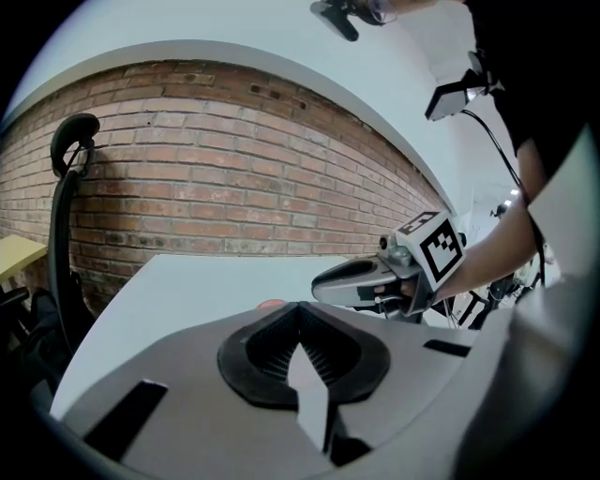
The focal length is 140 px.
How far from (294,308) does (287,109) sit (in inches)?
25.44

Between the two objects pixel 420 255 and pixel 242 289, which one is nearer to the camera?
pixel 420 255

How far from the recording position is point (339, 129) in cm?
54.6

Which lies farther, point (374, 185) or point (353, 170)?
point (374, 185)

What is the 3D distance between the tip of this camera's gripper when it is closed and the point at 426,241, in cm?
13.0

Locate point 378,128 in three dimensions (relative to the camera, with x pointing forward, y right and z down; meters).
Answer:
(0.560, 0.401, -0.557)

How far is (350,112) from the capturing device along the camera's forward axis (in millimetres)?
538

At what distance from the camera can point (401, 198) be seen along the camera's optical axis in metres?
0.889

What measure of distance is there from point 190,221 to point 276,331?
50.1 centimetres

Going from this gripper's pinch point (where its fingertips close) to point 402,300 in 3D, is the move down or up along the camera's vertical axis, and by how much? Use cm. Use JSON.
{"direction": "down", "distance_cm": 2.5}

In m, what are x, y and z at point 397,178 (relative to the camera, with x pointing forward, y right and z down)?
(0.814, 0.674, -0.407)

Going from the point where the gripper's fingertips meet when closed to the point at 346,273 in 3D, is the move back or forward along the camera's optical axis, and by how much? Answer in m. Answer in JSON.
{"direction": "forward", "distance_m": 0.109}

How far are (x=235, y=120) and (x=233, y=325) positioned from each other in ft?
1.908

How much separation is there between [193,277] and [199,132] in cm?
46.1

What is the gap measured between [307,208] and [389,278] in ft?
1.601

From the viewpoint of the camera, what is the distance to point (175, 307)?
0.705 ft

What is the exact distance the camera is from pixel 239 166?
1.429ft

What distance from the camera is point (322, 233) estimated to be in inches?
25.62

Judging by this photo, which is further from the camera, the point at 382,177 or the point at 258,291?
the point at 382,177

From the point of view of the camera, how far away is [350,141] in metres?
0.585

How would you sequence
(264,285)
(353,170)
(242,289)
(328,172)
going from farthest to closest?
(353,170) → (328,172) → (264,285) → (242,289)

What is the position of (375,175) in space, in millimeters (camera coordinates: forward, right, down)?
(712, 432, -354)

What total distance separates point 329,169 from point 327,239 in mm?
325

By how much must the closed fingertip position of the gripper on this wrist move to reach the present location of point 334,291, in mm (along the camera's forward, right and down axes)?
(48, 33, 9)

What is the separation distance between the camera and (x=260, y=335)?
0.067 meters

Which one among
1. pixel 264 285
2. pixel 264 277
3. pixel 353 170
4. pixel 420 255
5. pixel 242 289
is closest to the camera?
pixel 420 255

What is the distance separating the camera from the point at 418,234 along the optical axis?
0.123m
